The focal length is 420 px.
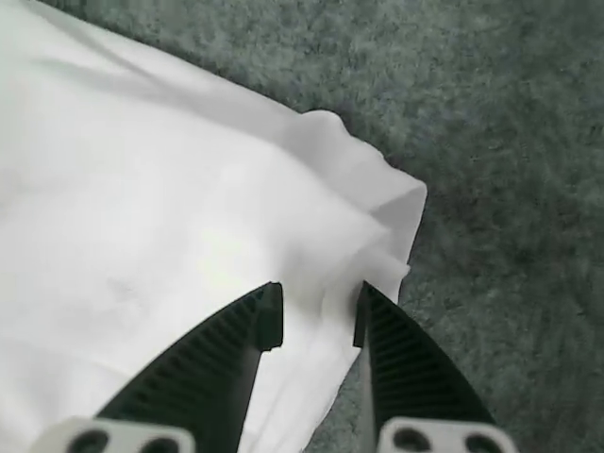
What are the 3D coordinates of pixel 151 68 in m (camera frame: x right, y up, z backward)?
(-0.056, 0.056, -0.151)

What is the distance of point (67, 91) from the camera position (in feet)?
0.463

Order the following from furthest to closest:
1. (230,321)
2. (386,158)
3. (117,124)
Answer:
(386,158) → (117,124) → (230,321)

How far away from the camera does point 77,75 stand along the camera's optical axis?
14.2 centimetres

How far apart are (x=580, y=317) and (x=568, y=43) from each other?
0.352ft

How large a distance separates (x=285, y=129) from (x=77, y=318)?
98 millimetres

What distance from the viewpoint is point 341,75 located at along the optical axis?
16.0 centimetres

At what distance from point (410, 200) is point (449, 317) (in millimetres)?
55

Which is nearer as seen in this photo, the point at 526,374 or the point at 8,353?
the point at 8,353

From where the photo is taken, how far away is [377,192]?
14.8 centimetres

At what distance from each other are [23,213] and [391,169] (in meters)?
0.127

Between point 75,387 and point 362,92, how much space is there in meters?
0.149

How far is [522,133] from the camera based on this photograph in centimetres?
16.4

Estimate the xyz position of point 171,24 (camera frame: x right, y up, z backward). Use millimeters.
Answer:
(-51, 74, -157)

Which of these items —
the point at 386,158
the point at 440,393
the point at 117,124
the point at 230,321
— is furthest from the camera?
the point at 386,158

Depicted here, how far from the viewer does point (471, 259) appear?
0.556ft

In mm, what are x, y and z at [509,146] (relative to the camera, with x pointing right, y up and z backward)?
(76, 31, -165)

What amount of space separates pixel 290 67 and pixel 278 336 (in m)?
0.098

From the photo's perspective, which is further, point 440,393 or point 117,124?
point 117,124

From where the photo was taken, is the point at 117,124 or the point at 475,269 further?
the point at 475,269

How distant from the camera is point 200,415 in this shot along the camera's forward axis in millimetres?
81

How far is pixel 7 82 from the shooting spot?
140mm

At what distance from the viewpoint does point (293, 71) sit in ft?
0.524
